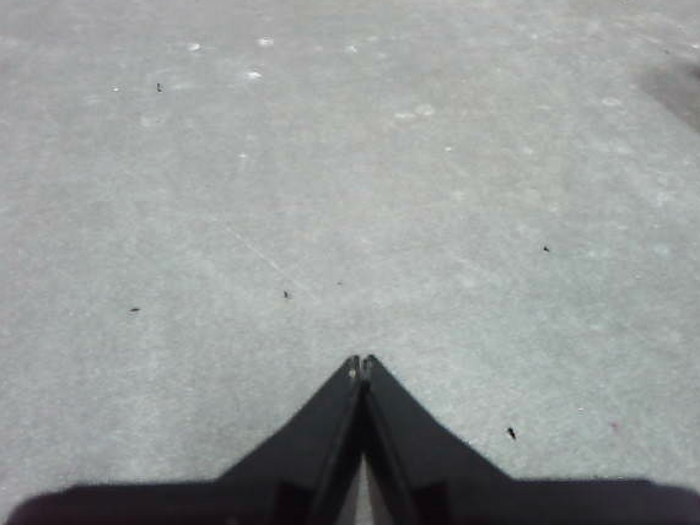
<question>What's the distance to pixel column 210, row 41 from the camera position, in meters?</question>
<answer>I'd say 0.523 m.</answer>
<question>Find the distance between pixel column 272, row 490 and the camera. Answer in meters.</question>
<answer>Somewhere near 0.056 m.</answer>
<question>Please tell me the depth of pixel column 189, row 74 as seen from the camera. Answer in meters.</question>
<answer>About 0.469 m from the camera.</answer>
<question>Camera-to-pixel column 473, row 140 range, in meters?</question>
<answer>I'd say 0.396 m.</answer>
